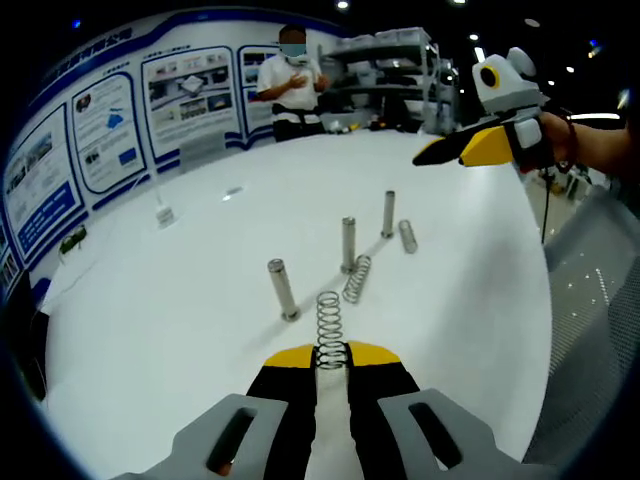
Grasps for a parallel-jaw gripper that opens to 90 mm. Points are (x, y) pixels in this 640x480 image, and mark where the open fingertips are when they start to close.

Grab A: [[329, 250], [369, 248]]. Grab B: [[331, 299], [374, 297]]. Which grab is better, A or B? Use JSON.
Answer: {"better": "A", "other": "slips"}

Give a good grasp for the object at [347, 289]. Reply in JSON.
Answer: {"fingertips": [[332, 256], [367, 254]]}

